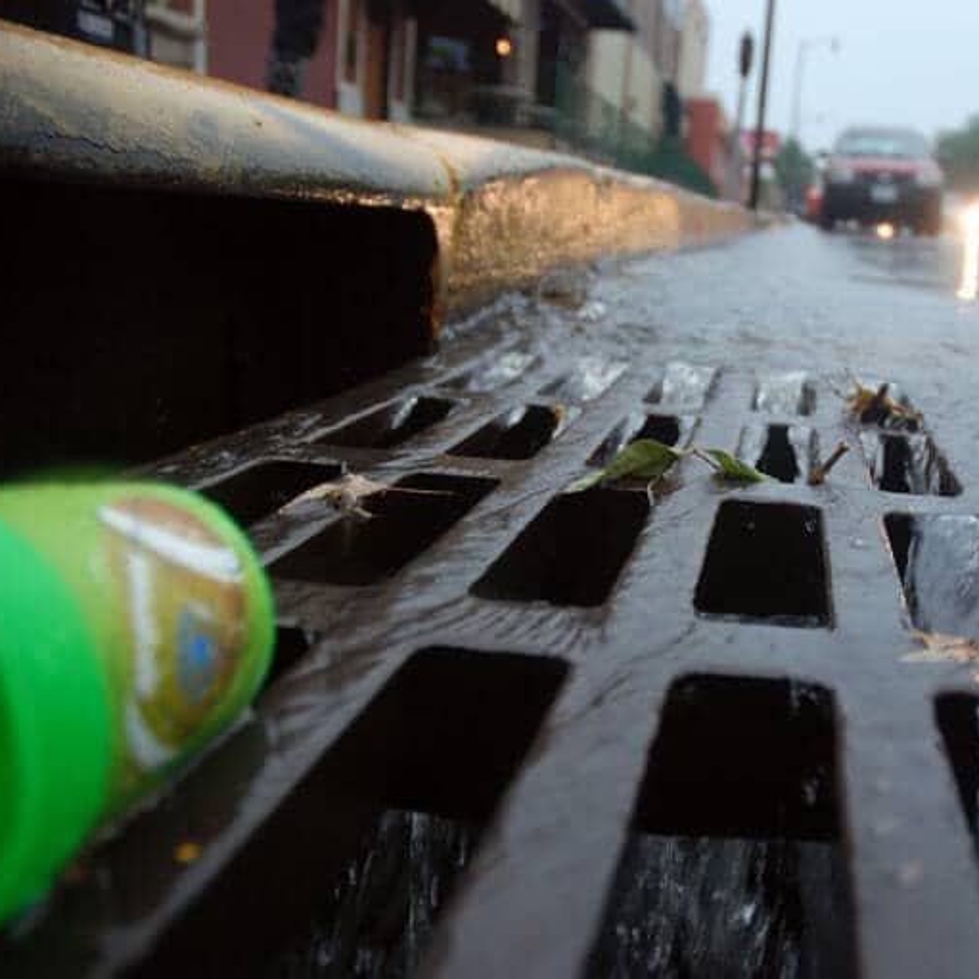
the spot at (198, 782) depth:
48 centimeters
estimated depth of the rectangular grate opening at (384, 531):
69 centimeters
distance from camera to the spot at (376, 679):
53 centimeters
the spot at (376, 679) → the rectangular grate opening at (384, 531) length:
16 centimeters
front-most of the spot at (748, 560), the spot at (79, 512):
The spot at (79, 512)
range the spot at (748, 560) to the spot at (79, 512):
31 centimeters
